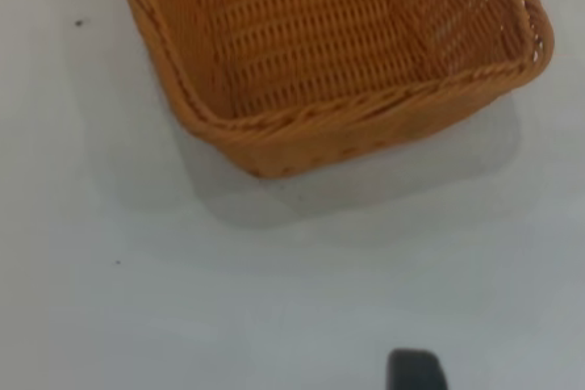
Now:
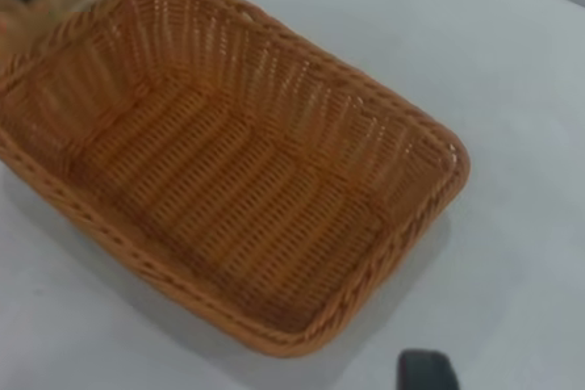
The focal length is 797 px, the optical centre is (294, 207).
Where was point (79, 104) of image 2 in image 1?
out of view
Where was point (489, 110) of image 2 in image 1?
out of view
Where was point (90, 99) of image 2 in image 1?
out of view
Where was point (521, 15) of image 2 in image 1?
out of view
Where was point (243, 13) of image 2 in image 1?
out of view
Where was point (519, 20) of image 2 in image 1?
out of view
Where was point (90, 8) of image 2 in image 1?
out of view
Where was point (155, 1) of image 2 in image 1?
out of view
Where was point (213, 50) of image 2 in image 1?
out of view
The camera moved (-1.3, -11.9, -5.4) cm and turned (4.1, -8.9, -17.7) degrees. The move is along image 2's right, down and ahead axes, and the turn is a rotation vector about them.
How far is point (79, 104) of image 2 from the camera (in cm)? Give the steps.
Match in image 1: out of view, so can't triangulate
Depth by eye ≈ 60.3 cm
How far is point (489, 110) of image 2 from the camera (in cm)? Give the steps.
Match in image 1: out of view, so can't triangulate
Depth by eye ≈ 66.5 cm
